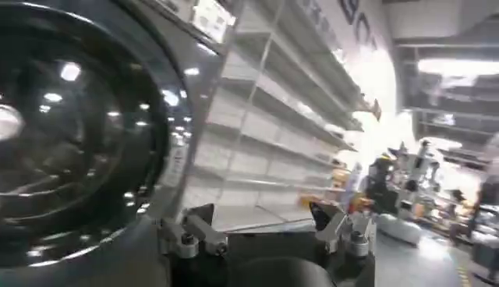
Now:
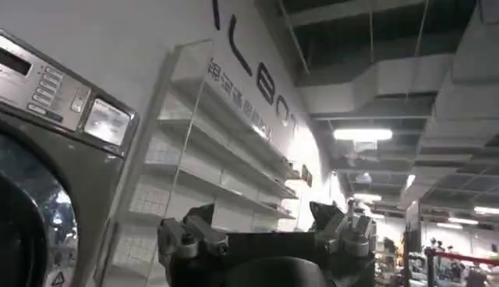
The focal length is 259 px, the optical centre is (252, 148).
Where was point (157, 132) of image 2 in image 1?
[233, 46]
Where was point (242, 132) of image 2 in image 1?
[318, 53]
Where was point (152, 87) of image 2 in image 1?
out of view
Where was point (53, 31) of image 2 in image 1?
out of view
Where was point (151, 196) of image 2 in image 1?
[227, 110]
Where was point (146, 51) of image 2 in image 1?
out of view
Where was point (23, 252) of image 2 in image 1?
[151, 128]
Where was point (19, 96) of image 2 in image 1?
out of view
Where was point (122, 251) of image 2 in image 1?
[202, 155]
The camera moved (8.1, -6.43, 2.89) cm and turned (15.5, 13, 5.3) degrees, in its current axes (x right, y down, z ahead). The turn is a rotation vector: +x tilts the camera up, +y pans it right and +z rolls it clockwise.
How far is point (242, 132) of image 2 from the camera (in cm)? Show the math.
In image 1: (318, 53)
Lens distortion: small
Corrected for the turn = (318, 53) rotated by (-15.5, -13, -5.3) degrees = (250, 126)
Shift in x = 250 − 242 = 8 px, too small to triangulate
Depth by eye ≈ 271.7 cm
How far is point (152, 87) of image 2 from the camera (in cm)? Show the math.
In image 1: out of view, so can't triangulate
Depth by eye ≈ 186.6 cm
